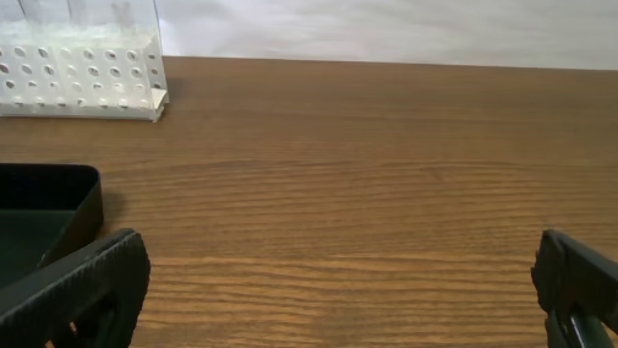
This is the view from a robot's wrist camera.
How far do I shift left or right to line up with the tray seen at (25, 206)?
Left 266 millimeters.
Would a move to the left bring the gripper in line with the white perforated rack seen at (56, 71)?
Yes.
I want to know how far the white perforated rack seen at (56, 71) is from the camera.
407 millimeters.
Forward gap along the gripper's axis between gripper tips and the tray seen at (25, 206)?
148 millimeters.
